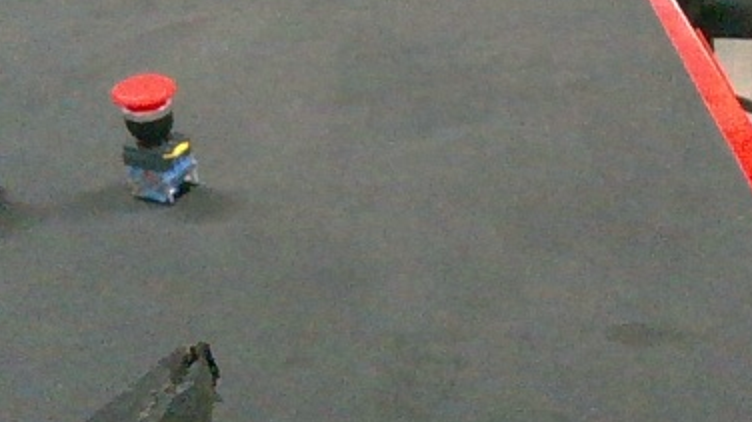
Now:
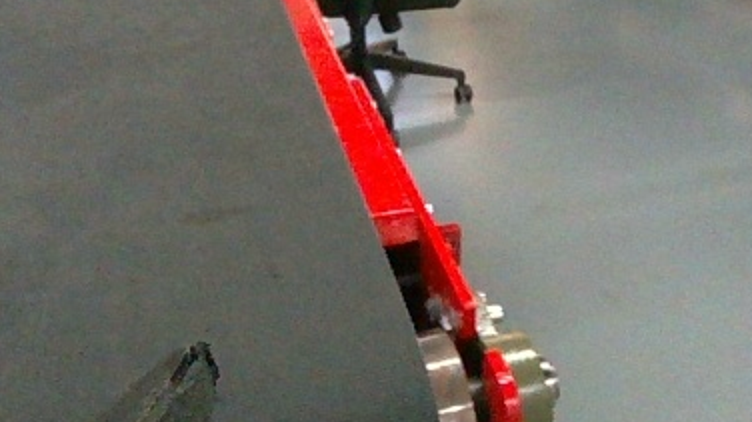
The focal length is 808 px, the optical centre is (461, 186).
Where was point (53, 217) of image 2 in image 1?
[456, 293]
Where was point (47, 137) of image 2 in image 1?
[436, 180]
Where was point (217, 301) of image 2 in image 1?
out of view
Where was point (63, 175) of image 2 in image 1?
[460, 235]
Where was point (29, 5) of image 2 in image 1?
[401, 11]
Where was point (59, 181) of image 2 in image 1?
[457, 243]
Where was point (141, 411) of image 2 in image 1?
on the gripper
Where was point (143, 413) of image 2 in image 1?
on the gripper
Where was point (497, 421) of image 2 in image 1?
out of view
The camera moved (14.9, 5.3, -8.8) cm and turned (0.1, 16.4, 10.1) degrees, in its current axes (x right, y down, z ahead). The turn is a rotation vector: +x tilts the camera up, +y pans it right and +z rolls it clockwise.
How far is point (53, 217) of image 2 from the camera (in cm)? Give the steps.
Match in image 1: (456, 293)
Lens distortion: small
Without the rotation = (456, 293) rotated by (-0.1, -16.4, -10.1) degrees = (239, 319)
Disparity in x = 239 - 53 = 186 px
Pixels from centre = 239 - 461 = -222 px
Depth = (focal length * move right - pixels from centre * move ahead) / disparity = (808 * 14.9 - (-222) * (-8.8)) / 186 = (12039.2 - 1953.6) / 186 = 10085.6 / 186 = 54.2 cm
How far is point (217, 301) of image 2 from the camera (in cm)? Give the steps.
Match in image 1: out of view, so can't triangulate
Estimated depth: about 45.5 cm
